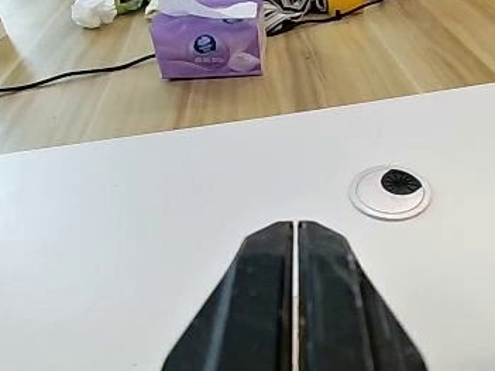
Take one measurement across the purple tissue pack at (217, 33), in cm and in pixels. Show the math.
True span ≈ 11.9 cm
Edges: (151, 33), (264, 33)
Apparent span = 264 - 151 = 113 px
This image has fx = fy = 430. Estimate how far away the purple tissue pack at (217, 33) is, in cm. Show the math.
Distance = focal length * true span / apparent span = 430 * 11.9 / 113 = 45.3 cm
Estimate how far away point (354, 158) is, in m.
0.345
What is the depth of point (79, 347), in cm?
24.3
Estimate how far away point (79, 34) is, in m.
0.597
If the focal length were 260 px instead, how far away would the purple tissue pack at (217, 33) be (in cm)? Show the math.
Distance = focal length * true span / apparent span = 260 * 11.9 / 113 = 27.4 cm
